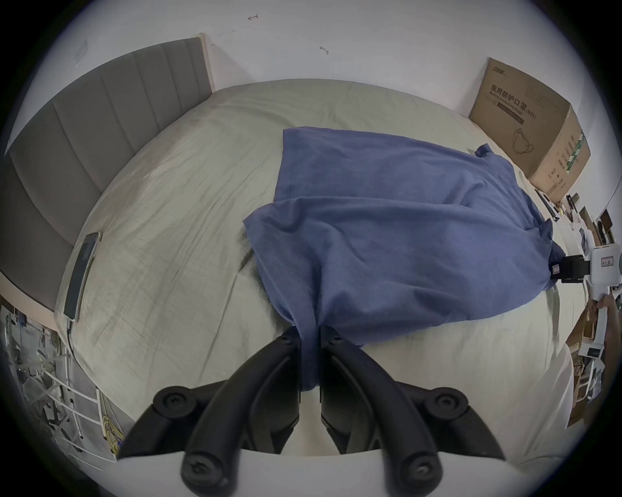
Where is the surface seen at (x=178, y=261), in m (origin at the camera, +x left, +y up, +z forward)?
(0.139, -0.013, 0.161)

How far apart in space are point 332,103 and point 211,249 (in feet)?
1.572

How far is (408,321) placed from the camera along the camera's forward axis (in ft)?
0.426

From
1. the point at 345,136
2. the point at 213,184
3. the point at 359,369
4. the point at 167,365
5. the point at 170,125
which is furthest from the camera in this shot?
the point at 170,125

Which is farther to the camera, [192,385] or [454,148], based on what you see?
[454,148]

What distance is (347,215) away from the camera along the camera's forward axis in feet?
0.591

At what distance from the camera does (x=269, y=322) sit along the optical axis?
0.135m

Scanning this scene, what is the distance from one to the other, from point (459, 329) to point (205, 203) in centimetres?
31.5

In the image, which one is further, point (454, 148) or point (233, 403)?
point (454, 148)

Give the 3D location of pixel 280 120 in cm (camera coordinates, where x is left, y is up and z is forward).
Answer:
(6.4, 27.2, 32.2)

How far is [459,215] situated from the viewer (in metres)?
0.179

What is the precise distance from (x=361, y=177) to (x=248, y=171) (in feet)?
0.497

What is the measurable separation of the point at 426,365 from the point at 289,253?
0.157m

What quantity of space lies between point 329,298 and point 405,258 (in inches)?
3.42

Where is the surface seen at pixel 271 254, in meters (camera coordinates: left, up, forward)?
(0.033, -0.005, 0.152)

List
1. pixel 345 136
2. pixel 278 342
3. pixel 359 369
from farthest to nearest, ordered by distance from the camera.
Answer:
pixel 345 136 → pixel 278 342 → pixel 359 369

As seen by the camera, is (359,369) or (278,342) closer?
(359,369)

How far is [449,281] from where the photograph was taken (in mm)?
151

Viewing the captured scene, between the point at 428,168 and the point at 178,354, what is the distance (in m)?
0.401

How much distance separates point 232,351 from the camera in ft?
0.401

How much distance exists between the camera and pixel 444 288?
0.148 m

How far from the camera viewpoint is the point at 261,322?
13.6cm

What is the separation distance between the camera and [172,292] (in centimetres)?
14.4
